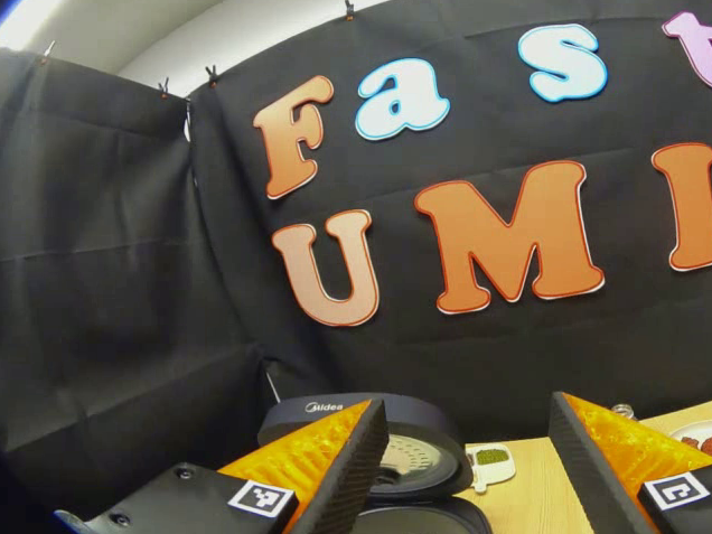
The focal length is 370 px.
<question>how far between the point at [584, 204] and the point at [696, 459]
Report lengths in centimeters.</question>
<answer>Somewhere around 65.8cm.</answer>
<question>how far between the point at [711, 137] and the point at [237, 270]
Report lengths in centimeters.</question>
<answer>Somewhere around 130.6cm.</answer>
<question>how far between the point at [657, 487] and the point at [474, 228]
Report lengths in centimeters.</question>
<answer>Somewhere around 69.6cm.</answer>
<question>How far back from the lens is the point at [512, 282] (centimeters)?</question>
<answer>It's roughly 67.8cm from the lens.</answer>
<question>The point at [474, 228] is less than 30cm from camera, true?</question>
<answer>nope</answer>
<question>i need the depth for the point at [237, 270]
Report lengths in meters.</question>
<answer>The depth is 1.076m.</answer>
